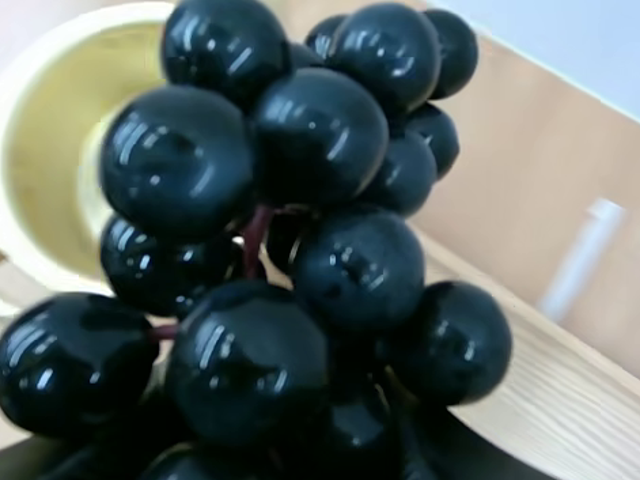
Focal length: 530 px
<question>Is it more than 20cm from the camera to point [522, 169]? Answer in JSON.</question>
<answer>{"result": true}</answer>
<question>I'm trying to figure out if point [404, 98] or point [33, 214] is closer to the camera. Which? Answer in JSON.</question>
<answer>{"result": "point [404, 98]"}</answer>
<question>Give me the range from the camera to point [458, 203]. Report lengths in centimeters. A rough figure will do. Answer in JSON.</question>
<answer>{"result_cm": 33}</answer>
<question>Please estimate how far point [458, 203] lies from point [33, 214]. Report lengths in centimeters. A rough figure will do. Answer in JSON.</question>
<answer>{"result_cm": 25}</answer>
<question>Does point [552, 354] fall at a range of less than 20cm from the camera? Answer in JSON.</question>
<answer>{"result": false}</answer>
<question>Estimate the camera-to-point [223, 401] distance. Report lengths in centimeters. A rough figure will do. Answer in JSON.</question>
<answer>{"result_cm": 9}</answer>
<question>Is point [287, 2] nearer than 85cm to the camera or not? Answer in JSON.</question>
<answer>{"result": true}</answer>
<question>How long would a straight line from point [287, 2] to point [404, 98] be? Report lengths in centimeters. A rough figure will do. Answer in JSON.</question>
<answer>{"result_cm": 29}</answer>
